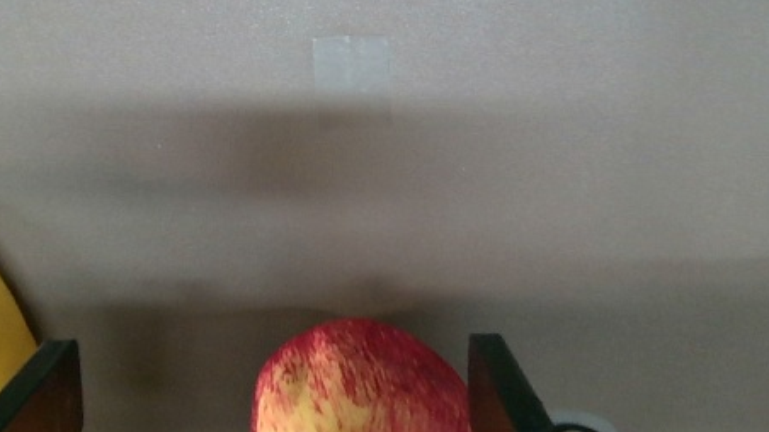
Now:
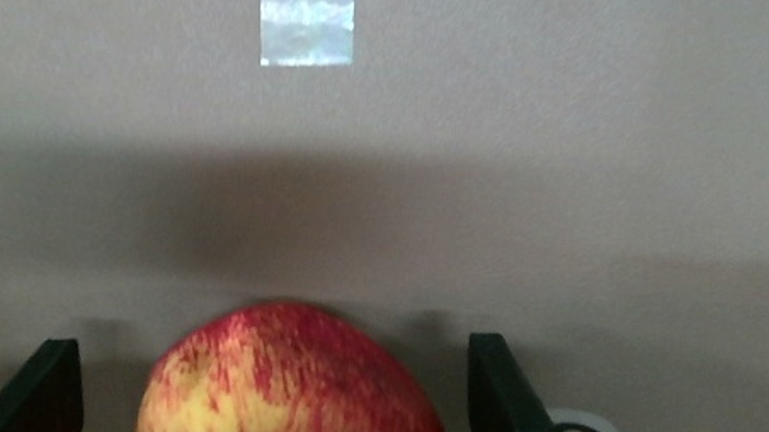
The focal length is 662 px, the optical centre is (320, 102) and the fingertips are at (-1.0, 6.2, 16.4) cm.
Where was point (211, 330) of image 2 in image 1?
[300, 345]
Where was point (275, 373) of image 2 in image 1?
[358, 382]
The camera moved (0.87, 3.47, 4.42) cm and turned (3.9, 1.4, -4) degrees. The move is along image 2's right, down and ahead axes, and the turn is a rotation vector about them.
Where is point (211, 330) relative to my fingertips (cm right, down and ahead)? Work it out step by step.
Same point in image 1: (300, 345)
Lens distortion: small
With the camera's turn undone = (300, 345) rotated by (-3.9, -1.4, 4) degrees = (264, 395)
Disparity in y = 395 - 330 = 65 px
Pixels from centre = 395 - 102 = 293 px
Depth = (focal length × move down - pixels from centre × move ahead) / disparity = (662 × 3.47 - 293 × 4.42) / 65 = (2297.14 - 1295.06) / 65 = 1002.08 / 65 = 15.4 cm
Right of the camera = (x - centre x) × depth / focal length = (211 - 320) × 15.4 / 662 = -2.5 cm
Down from the camera = (y - centre y) × depth / focal length = (330 - 102) × 15.4 / 662 = 5.3 cm
Offset = (right, down, depth) - fingertips = (-2.5, 5.3, 15.4) - (-1.0, 6.2, 16.4) = (-1.5, -0.9, -1.0) cm
Between the fingers? yes
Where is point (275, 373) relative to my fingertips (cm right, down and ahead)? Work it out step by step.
Same point in image 1: (358, 382)
Lens distortion: small
With the camera's turn undone = (358, 382) rotated by (-3.9, -1.4, 4) degrees = (321, 438)
Disparity in y = 438 - 373 = 65 px
Pixels from centre = 438 - 102 = 336 px
Depth = (focal length × move down - pixels from centre × move ahead) / disparity = (662 × 3.47 - 336 × 4.42) / 65 = (2297.14 - 1485.12) / 65 = 812.02 / 65 = 12.5 cm
Right of the camera = (x - centre x) × depth / focal length = (275 - 320) × 12.5 / 662 = -0.8 cm
Down from the camera = (y - centre y) × depth / focal length = (373 - 102) × 12.5 / 662 = 5.1 cm
Offset = (right, down, depth) - fingertips = (-0.8, 5.1, 12.5) - (-1.0, 6.2, 16.4) = (0.2, -1.1, -3.9) cm
Between the fingers? maybe
